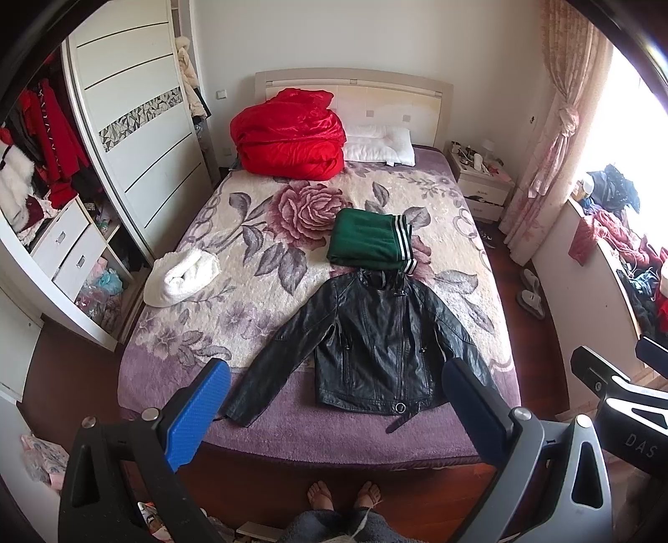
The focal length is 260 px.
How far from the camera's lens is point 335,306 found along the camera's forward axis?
2.330ft

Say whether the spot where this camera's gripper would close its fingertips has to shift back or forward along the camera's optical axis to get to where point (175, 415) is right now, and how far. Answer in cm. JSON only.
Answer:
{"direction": "back", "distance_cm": 6.0}

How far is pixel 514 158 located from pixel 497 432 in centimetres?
204.9

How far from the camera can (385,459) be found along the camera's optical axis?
18.60 inches

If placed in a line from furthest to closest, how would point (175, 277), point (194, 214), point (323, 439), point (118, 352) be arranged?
point (194, 214), point (118, 352), point (175, 277), point (323, 439)

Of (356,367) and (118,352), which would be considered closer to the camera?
(356,367)

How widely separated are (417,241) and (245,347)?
69.4cm

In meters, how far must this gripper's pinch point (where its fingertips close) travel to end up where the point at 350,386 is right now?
0.497

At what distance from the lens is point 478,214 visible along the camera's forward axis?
4.874 ft

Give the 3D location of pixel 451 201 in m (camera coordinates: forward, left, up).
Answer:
(1.087, -0.571, 0.380)

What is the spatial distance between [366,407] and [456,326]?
0.339 meters

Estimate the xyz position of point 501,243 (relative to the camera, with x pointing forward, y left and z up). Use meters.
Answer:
(1.414, -1.123, 0.248)

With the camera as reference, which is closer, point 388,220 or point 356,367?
point 356,367

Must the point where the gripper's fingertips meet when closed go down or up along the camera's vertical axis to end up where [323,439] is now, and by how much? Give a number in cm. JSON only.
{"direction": "down", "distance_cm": 32.7}

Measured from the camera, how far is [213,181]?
1867 mm

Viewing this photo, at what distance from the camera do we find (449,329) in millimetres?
654

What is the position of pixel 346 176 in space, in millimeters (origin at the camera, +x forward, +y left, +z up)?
(1182, -73, 515)

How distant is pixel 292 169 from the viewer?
43.64 inches

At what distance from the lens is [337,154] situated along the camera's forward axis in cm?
114.5

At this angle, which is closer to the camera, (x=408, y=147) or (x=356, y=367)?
(x=356, y=367)

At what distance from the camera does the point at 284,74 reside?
4.000 feet

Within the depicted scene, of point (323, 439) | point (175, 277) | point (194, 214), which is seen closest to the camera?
point (323, 439)

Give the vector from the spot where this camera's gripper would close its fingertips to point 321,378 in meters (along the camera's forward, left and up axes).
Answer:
(0.453, 0.025, -0.198)

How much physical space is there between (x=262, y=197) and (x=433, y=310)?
0.858m

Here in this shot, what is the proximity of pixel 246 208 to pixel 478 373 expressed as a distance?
106.2 cm

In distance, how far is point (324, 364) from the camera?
61.1 centimetres

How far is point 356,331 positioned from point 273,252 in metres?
0.410
